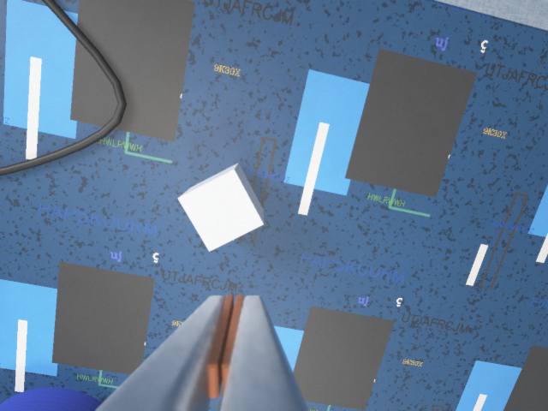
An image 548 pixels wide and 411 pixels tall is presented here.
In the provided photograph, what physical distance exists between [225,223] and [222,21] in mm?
108

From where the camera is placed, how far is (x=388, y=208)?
0.20m

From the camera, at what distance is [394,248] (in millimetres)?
207

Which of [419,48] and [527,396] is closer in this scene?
[419,48]

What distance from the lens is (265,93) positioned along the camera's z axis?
183 millimetres

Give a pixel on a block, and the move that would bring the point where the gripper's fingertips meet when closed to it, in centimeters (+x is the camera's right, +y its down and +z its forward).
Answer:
[223,207], offset (-1.5, -2.6, 7.6)

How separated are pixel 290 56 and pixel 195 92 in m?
0.06

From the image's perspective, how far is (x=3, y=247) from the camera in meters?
0.20

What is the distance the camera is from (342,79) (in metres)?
0.18

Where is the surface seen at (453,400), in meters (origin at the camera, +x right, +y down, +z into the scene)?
(0.130, 0.141, 0.236)

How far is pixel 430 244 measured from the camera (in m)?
0.21

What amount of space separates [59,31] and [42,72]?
24 mm

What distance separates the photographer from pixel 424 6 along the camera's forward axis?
17.6cm

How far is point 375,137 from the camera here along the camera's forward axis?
0.625 ft

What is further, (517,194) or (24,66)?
(517,194)

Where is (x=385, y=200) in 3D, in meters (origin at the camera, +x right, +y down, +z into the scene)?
(0.068, -0.003, 0.200)

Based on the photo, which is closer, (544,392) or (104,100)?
(104,100)

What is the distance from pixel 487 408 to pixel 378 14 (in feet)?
0.91
